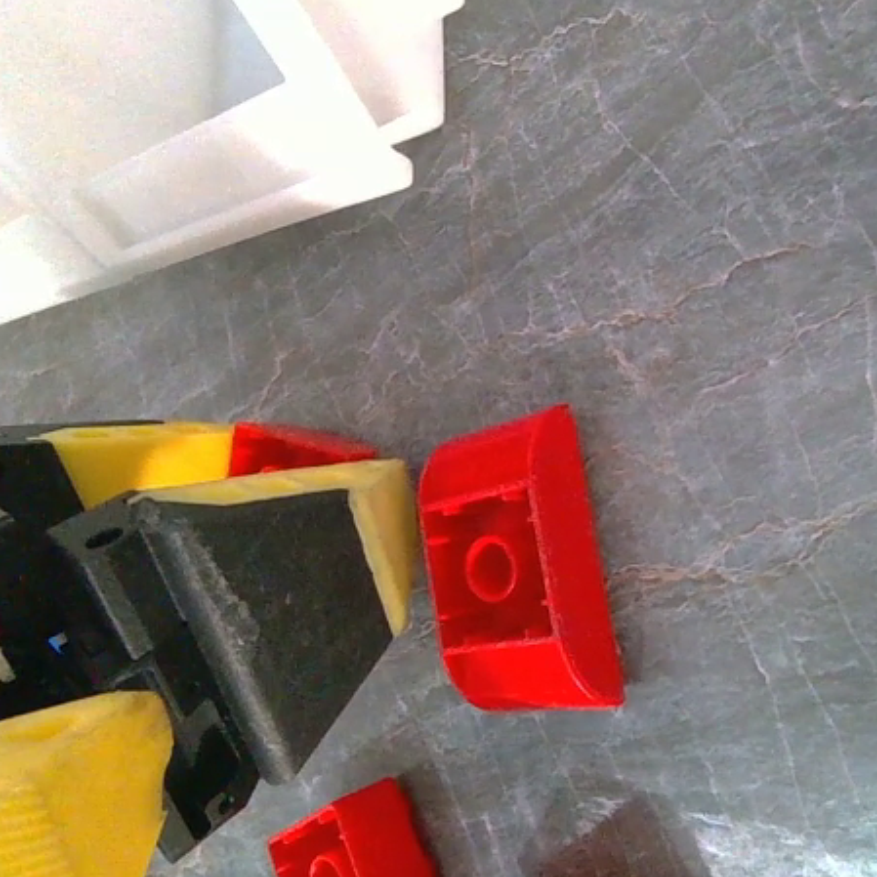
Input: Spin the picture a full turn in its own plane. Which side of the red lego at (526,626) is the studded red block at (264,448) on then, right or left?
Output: left
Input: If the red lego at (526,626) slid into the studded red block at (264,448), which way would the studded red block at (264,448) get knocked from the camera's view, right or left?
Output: left
